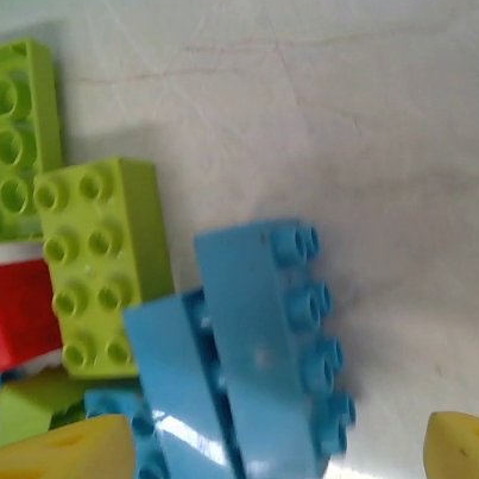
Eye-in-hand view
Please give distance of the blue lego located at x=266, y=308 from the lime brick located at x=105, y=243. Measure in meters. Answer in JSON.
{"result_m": 0.058}
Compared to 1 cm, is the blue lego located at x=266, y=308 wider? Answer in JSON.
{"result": true}
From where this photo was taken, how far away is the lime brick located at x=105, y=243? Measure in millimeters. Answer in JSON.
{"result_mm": 137}
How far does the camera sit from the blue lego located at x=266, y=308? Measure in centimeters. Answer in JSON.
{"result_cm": 10.8}
